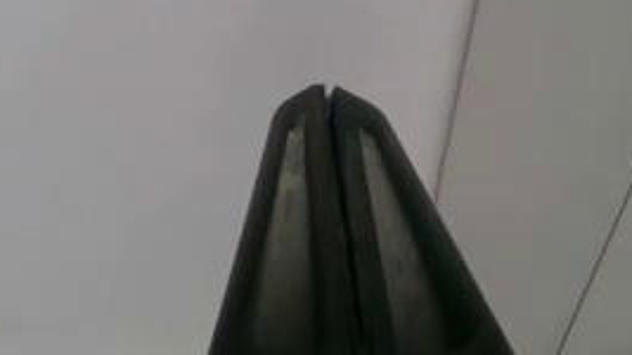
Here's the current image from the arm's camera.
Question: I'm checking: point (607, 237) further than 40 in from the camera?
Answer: no

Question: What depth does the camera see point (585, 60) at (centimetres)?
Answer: I'd estimate 42.5 cm.

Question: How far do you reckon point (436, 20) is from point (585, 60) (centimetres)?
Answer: I'd say 21.1 cm.

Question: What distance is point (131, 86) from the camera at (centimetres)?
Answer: Point (131, 86) sits about 63.2 cm away.

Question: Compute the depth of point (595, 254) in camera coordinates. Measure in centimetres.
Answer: 42.3 cm.

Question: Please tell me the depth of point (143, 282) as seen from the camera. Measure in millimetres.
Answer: 792 mm.

